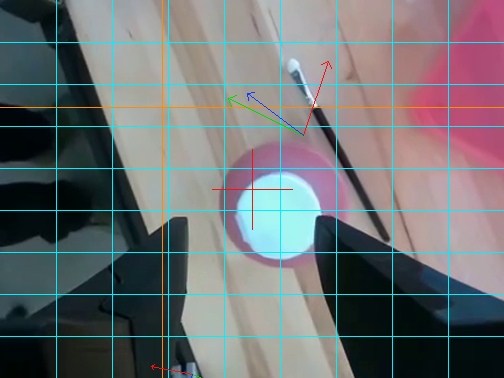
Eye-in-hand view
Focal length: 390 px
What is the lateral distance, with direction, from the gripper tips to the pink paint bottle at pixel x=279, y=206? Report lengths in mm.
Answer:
right 8 mm
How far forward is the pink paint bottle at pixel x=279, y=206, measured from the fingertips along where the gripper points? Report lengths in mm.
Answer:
20 mm
